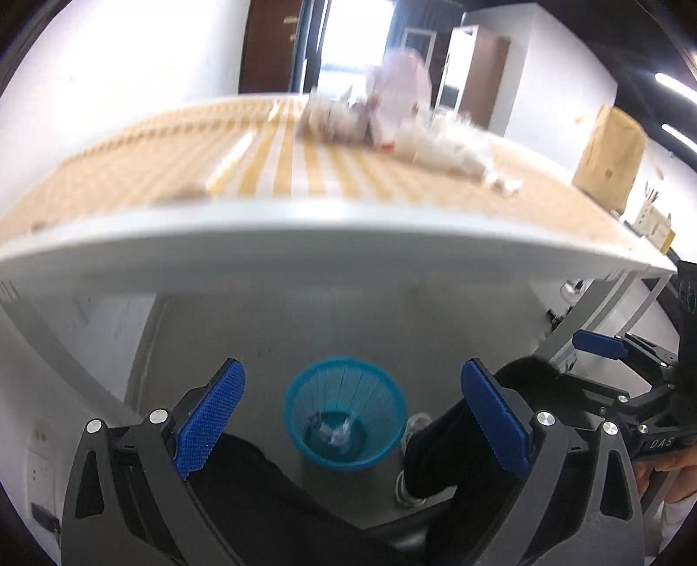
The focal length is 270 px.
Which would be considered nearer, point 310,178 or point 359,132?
point 310,178

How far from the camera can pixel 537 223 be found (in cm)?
18.6

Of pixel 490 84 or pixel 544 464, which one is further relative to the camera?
pixel 490 84

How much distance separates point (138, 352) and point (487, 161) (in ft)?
3.37

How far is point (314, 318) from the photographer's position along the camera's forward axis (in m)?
1.00

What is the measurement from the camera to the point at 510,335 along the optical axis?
3.508ft

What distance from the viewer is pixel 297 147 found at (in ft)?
0.70

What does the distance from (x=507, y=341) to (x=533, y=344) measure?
0.17 metres

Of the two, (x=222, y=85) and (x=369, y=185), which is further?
(x=222, y=85)

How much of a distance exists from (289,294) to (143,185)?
95.1cm

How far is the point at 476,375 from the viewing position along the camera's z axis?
95 mm

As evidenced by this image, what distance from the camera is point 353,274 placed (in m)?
0.15

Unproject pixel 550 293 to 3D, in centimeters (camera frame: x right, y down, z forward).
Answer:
(132.3, 6.1, 139.3)

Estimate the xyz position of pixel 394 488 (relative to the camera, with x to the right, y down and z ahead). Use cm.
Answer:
(12.6, 56.8, 57.3)

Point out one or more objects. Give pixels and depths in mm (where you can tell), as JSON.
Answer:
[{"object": "brown paper bag", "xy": [611, 161]}, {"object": "blue mesh waste basket", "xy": [345, 418]}, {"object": "table leg", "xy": [579, 323], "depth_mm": 430}]

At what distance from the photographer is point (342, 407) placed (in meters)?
0.72

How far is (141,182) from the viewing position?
13.9cm

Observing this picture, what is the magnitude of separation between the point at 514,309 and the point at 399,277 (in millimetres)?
1362
